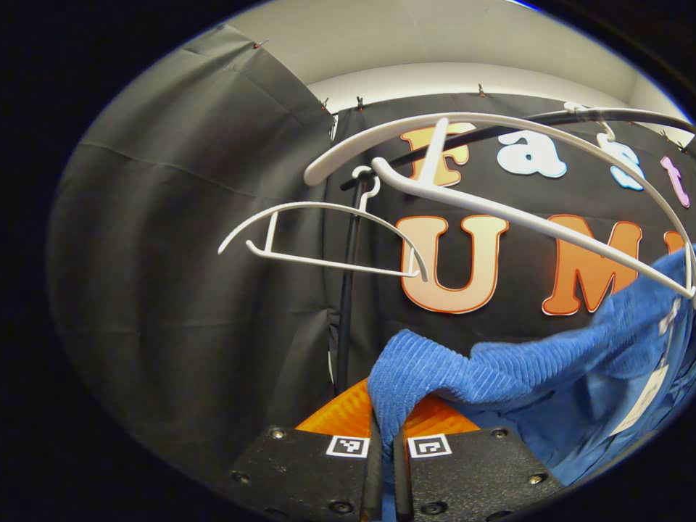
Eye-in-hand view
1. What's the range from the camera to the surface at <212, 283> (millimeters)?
roughly 469 millimeters
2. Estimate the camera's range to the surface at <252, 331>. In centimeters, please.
roughly 54.8 centimeters
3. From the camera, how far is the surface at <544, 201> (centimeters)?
roughly 44.8 centimeters
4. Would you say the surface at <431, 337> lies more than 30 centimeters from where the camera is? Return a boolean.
true
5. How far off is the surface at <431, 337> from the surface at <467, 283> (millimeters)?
roughly 210 millimeters
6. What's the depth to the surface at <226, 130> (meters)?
roughly 0.462 meters
